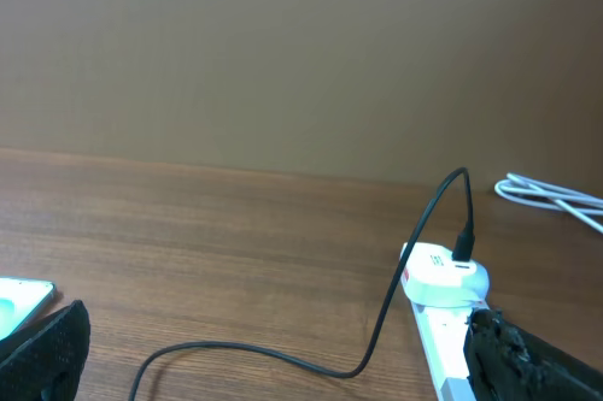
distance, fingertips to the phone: 0.345 meters
